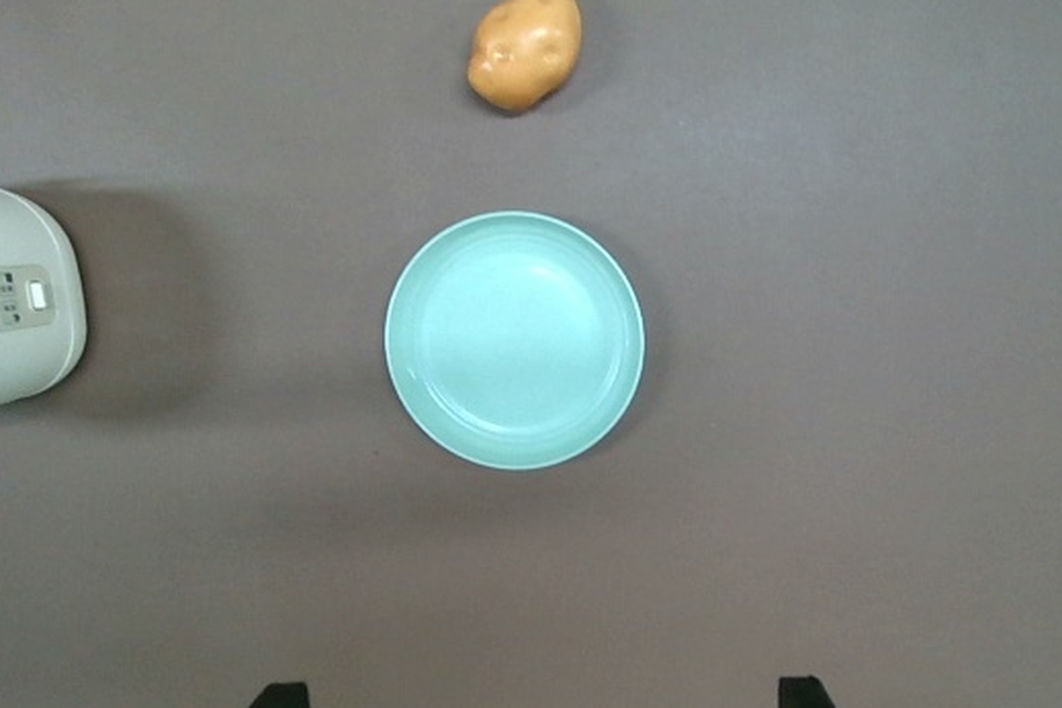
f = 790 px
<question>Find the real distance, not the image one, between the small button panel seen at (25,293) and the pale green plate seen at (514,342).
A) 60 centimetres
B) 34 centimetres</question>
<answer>B</answer>
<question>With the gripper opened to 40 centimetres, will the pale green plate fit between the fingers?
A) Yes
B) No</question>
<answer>A</answer>
